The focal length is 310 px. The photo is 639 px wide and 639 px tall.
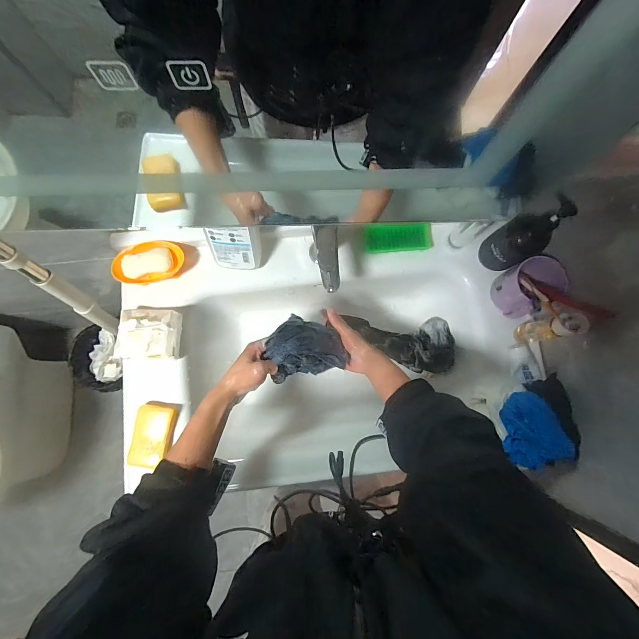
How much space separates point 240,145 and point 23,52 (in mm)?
1357

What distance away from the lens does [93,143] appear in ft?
4.720

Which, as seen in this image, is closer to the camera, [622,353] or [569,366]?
[622,353]

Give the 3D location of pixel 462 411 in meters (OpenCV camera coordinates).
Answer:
(0.174, 0.112, 0.377)

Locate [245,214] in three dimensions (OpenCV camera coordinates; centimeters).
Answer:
(-12.4, -17.6, 52.2)

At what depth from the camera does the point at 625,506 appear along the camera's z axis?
0.474 metres

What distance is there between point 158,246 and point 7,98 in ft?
5.232

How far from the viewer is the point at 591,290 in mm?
521

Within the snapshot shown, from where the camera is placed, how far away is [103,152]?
1473mm

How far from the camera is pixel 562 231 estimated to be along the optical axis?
1.826ft

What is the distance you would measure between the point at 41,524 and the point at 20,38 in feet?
6.452

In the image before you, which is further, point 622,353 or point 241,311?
point 241,311

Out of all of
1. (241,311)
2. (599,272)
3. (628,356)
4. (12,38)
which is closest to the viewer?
(628,356)

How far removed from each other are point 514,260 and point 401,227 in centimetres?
20.9

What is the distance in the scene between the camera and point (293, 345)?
492 mm

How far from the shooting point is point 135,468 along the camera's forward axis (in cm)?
54.0

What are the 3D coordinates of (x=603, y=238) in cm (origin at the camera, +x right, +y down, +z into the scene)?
(45.8, -13.1, 50.2)

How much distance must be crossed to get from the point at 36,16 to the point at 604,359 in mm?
2113

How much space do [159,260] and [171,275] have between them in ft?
0.126

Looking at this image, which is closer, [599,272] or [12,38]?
[599,272]

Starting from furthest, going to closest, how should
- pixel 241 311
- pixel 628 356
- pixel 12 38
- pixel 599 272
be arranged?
1. pixel 12 38
2. pixel 241 311
3. pixel 599 272
4. pixel 628 356

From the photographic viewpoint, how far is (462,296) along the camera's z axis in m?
0.645

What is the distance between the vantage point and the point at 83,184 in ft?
4.821
